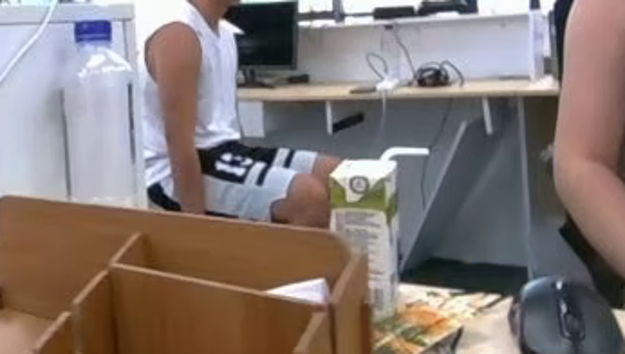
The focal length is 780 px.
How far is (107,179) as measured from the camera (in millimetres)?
590

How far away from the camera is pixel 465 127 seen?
2245 millimetres

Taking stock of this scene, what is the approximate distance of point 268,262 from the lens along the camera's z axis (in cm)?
29.8

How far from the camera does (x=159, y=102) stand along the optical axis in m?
1.829

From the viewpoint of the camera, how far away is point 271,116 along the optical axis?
7.992 ft
